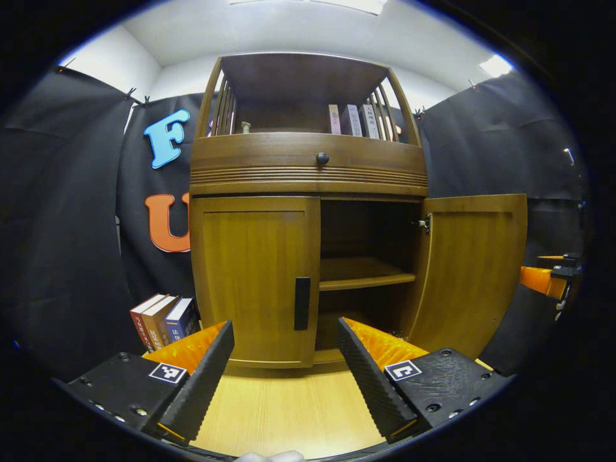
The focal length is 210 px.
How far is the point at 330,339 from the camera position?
607 millimetres

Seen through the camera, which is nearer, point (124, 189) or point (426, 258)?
point (426, 258)

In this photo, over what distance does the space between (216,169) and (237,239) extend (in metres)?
0.170

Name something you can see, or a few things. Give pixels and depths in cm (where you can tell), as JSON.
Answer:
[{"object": "inner shelf", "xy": [364, 277], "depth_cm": 47.9}, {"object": "pale floor", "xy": [278, 410]}, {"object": "shoe cabinet", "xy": [308, 168], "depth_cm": 39.6}]

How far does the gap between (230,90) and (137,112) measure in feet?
2.208

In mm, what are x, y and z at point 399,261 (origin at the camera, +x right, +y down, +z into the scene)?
(271, 100, 558)

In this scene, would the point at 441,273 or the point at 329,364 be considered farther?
the point at 329,364

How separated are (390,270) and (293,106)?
2.551ft

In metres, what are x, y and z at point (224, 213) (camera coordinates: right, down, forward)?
(-0.163, -0.040, 0.379)

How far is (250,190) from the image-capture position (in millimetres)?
380

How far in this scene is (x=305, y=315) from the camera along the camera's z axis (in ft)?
1.300

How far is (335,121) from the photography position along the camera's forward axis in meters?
0.592

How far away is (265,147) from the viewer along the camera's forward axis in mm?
383

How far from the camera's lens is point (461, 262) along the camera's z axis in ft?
1.079

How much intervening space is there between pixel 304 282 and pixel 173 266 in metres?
0.727

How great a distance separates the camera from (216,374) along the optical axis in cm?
8.6

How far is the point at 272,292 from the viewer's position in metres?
0.409

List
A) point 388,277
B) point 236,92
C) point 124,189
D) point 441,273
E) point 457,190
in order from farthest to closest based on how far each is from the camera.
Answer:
point 457,190, point 124,189, point 236,92, point 388,277, point 441,273
